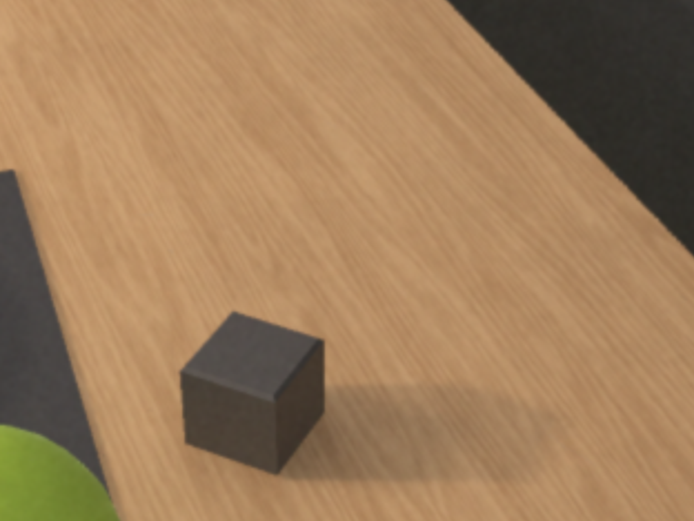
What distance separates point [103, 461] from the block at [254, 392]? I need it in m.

0.058 meters

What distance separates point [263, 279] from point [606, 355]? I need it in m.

0.126 meters

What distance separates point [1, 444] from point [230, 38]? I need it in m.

0.352 meters

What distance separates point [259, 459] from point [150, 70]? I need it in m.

0.253 meters

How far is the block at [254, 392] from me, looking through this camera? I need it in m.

0.491 meters

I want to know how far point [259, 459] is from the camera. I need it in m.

0.506 meters

